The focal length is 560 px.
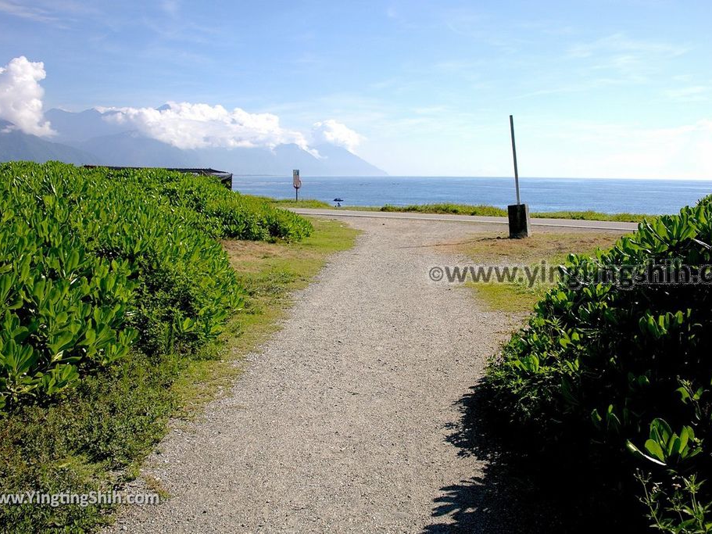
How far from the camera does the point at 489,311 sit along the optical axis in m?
9.25

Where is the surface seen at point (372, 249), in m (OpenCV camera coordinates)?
(0.48, -0.53, 16.48)

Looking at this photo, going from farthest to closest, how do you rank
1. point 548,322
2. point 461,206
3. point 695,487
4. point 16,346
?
point 461,206 → point 548,322 → point 16,346 → point 695,487

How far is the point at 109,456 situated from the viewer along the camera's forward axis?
4381mm

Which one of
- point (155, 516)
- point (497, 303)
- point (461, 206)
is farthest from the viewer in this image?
point (461, 206)

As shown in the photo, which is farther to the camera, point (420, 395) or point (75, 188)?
point (75, 188)

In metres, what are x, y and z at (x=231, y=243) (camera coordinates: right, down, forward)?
(-3.26, -0.61, 14.80)

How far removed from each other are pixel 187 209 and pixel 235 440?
9958mm

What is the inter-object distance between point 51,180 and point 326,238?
9.39 meters

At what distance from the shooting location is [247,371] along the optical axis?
6432 millimetres

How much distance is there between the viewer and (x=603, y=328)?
383cm

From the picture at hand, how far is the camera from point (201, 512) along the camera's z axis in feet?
12.3

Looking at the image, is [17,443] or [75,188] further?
[75,188]

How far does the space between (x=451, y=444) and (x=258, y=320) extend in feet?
14.6

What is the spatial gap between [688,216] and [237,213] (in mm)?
13818

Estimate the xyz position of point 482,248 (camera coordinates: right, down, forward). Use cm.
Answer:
(367, -54, 1628)

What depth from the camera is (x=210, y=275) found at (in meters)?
7.89

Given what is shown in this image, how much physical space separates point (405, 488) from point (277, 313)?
5214 millimetres

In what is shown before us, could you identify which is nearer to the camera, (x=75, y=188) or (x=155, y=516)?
(x=155, y=516)

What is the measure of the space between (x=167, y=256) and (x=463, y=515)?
5149mm

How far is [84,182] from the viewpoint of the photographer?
1067 cm

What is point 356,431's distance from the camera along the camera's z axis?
4.96 meters

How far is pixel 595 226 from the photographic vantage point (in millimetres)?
21923
